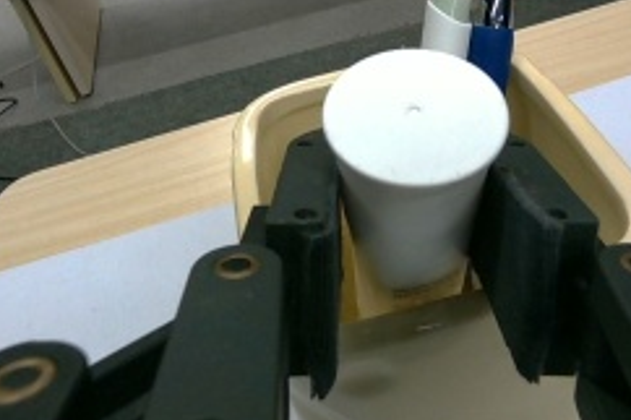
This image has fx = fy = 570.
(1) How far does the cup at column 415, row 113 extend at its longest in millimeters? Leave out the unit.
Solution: 42
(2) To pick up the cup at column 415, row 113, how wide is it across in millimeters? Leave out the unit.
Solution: 24
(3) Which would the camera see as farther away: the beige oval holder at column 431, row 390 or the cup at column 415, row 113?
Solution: beige oval holder
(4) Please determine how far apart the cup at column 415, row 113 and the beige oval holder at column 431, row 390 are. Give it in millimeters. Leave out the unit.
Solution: 59
